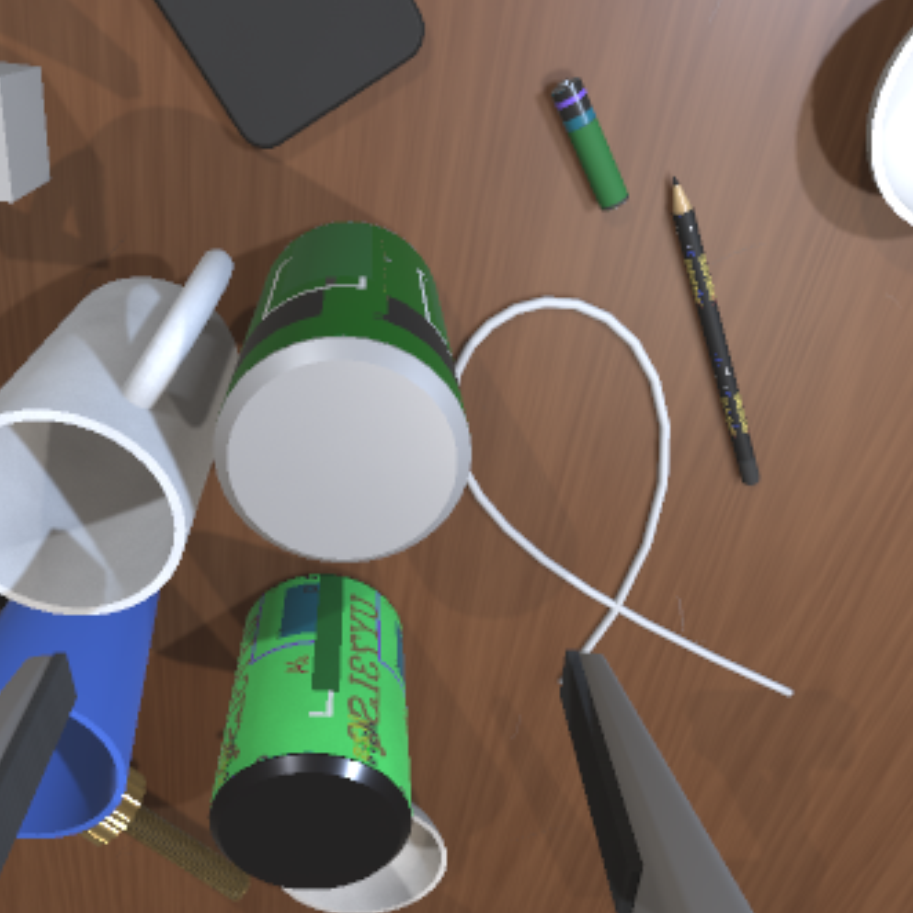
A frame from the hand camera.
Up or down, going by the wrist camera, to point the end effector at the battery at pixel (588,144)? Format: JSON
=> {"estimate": "up"}
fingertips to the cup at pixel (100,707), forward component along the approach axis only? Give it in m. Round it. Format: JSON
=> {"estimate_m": 0.11}
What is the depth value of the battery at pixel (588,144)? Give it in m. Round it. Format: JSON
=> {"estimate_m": 0.28}
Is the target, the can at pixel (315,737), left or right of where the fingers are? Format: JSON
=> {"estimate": "left"}
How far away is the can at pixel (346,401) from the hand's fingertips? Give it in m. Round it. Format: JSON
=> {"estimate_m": 0.09}
